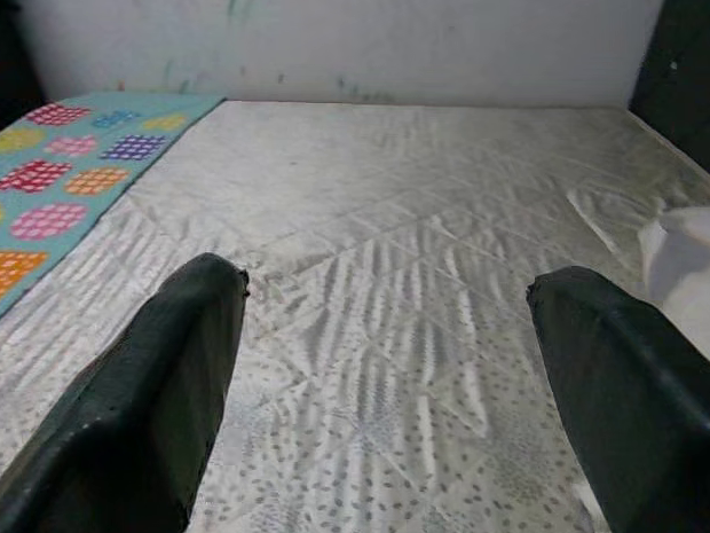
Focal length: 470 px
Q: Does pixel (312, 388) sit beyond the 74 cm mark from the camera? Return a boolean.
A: false
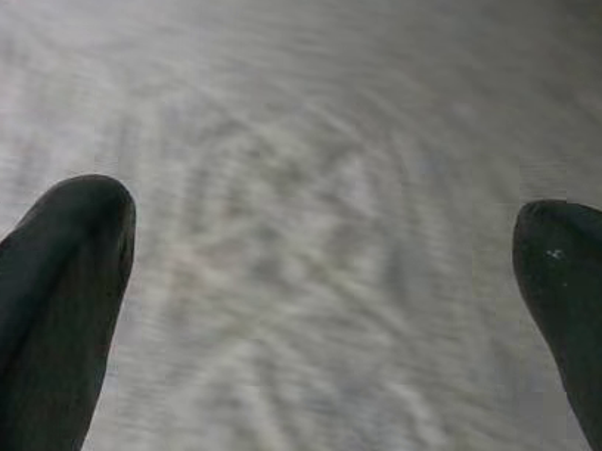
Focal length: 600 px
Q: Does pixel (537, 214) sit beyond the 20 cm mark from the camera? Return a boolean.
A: false
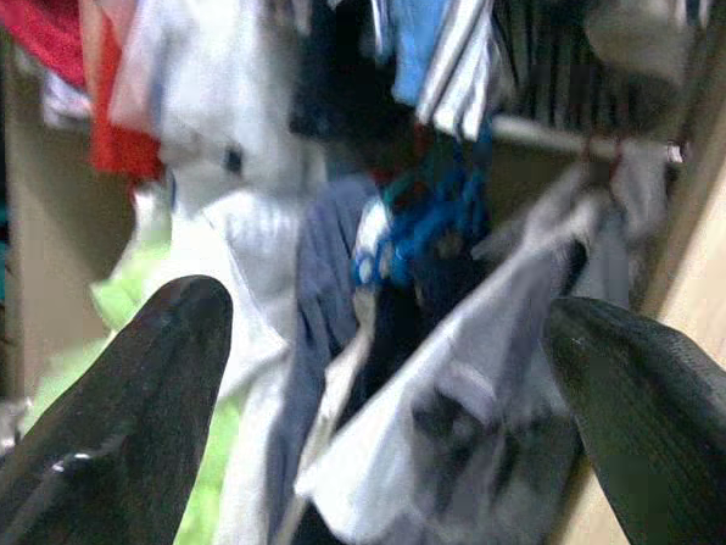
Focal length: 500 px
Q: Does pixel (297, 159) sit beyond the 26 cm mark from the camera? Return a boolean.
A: true
